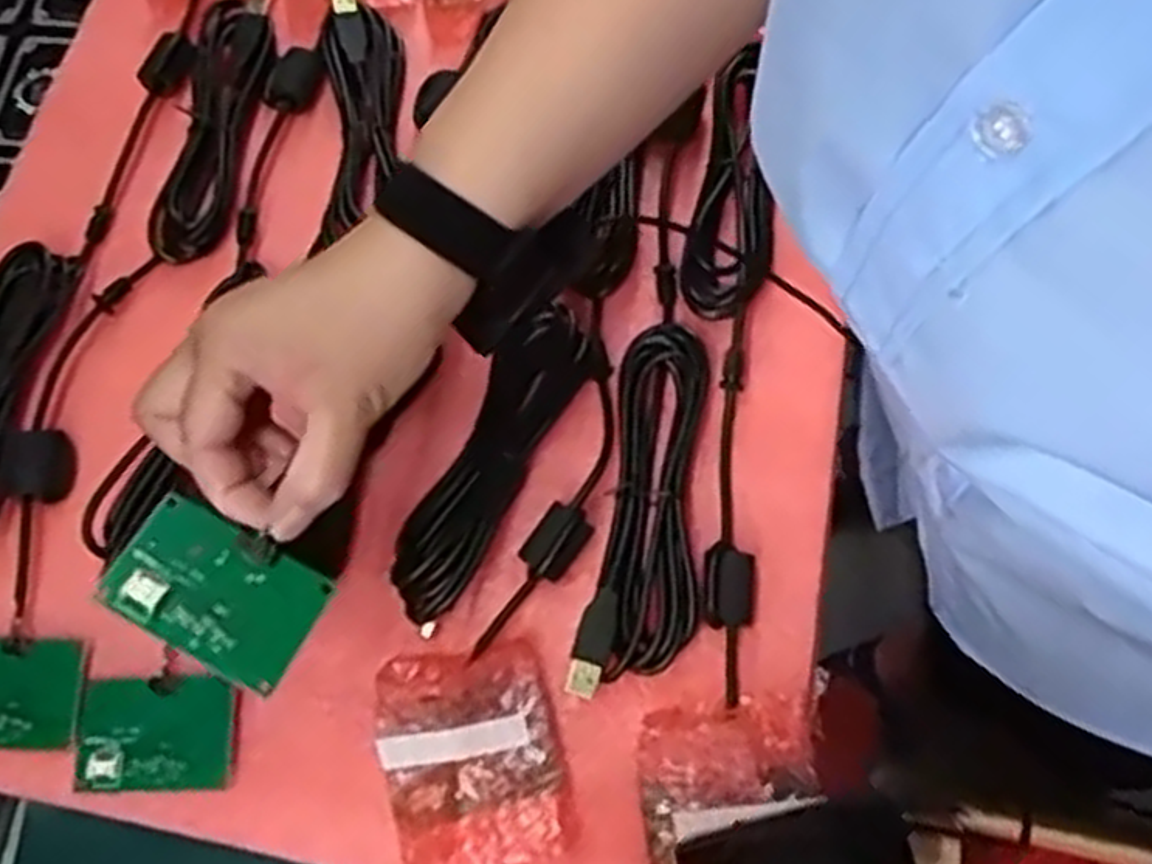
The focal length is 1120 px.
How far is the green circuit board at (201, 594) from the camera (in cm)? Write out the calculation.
Edge pixels: (132, 537), (303, 645)
Physical span ≈ 6.9 cm
Span in pixels = √((303 − 132)² + (645 − 537)²) = 202 px
Depth = focal length × physical span / span in pixels = 1120 × 6.9 / 202 = 38.3 cm
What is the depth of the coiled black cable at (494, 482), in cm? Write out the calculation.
Edge pixels: (575, 316), (401, 601)
Physical span ≈ 14.8 cm
Span in pixels = √((575 − 401)² + (601 − 316)²) = 334 px
Depth = focal length × physical span / span in pixels = 1120 × 14.8 / 334 = 49.6 cm
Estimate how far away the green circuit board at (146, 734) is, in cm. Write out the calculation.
Edge pixels: (77, 733), (233, 733)
Physical span ≈ 6.6 cm
Span in pixels = 233 − 77 = 156 px
Depth = focal length × physical span / span in pixels = 1120 × 6.6 / 156 = 47.4 cm
